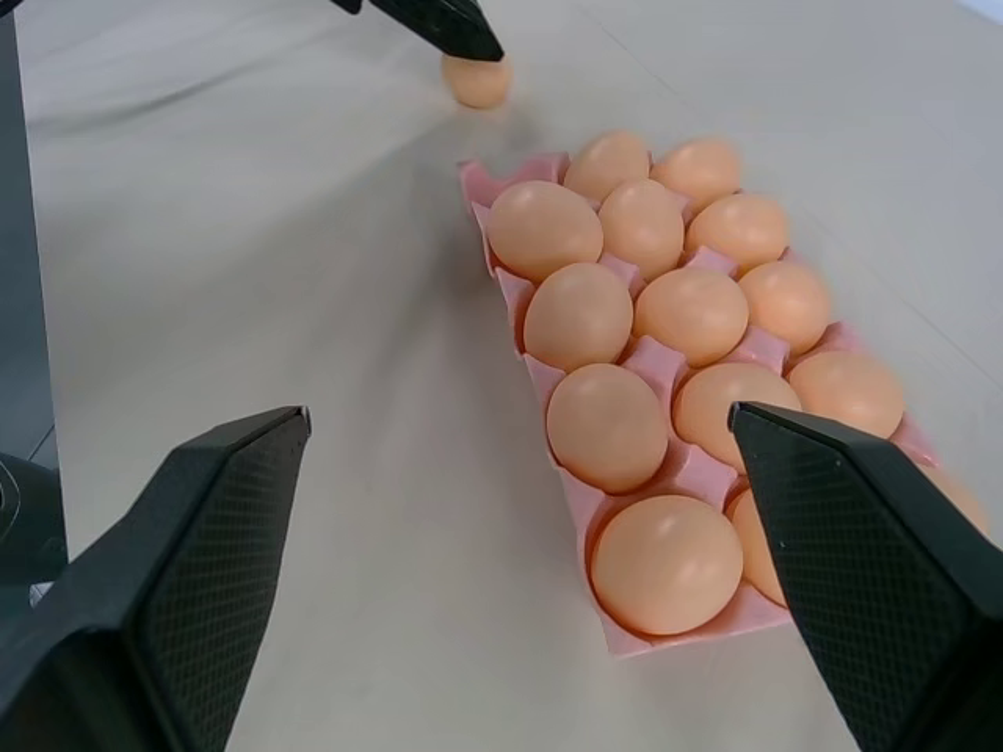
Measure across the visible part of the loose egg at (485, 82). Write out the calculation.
Actual size ≈ 4.0 cm
Edges: (445, 81), (511, 83)
Size in pixels = √((511 - 445)² + (83 - 81)²) = 66 px
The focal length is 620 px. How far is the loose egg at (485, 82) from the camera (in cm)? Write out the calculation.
Depth = focal length × actual size / size in pixels = 620 × 4.0 / 66 = 37.6 cm
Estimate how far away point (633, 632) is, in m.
0.180
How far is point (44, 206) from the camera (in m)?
0.301
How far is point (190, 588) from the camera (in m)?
0.061
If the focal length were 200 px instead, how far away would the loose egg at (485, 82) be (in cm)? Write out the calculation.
Depth = focal length × actual size / size in pixels = 200 × 4.0 / 66 = 12.1 cm
